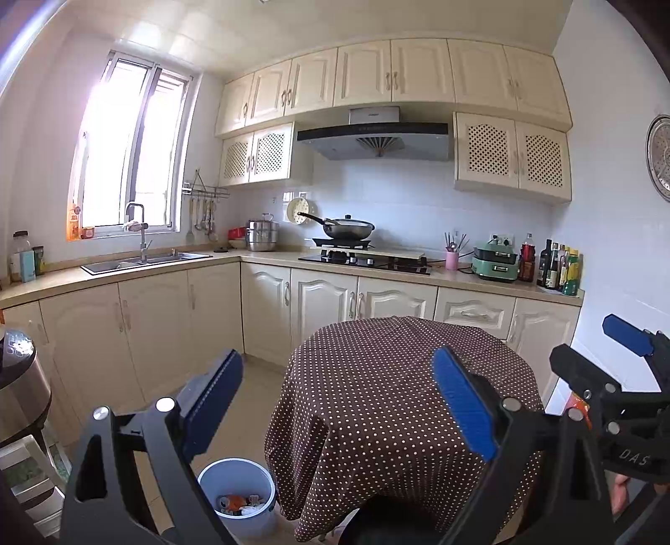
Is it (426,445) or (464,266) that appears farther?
(464,266)

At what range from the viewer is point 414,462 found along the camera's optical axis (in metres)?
0.28

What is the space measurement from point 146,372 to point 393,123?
5.956 feet

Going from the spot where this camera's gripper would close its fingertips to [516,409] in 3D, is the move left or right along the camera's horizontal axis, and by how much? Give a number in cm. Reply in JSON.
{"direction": "right", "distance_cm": 6.5}

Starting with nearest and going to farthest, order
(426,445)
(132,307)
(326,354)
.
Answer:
(426,445) < (326,354) < (132,307)

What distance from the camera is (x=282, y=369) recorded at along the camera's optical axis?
1.61 meters

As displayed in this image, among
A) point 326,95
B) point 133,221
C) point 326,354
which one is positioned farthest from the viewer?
point 326,95

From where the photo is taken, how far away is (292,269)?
4.735 ft

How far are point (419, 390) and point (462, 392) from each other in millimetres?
366

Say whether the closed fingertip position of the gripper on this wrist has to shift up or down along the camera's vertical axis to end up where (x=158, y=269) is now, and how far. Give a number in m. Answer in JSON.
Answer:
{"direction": "up", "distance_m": 0.089}

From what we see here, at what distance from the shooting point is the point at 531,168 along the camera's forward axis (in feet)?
3.46

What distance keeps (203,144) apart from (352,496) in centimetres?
227.8

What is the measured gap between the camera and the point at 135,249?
50.33 inches

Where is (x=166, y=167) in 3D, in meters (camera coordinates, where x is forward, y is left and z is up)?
(1.546, 1.338, 0.877)

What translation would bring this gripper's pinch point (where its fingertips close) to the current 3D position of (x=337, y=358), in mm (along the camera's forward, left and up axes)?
(407, 0, -132)

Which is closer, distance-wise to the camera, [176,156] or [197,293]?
[197,293]

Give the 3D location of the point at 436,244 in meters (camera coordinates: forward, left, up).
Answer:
(1.630, -0.663, 0.243)

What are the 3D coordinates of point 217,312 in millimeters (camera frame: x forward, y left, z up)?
(1449, 730, -192)

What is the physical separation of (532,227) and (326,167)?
1.57 m

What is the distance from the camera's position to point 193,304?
4.141 ft

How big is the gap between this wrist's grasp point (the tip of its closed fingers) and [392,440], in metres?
0.26

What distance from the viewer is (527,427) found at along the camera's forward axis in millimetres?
59

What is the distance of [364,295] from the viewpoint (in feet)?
4.26

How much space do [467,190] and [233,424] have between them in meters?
1.95

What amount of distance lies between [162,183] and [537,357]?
269.5 cm

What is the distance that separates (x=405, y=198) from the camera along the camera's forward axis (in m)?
1.67

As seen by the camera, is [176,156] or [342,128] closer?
[342,128]
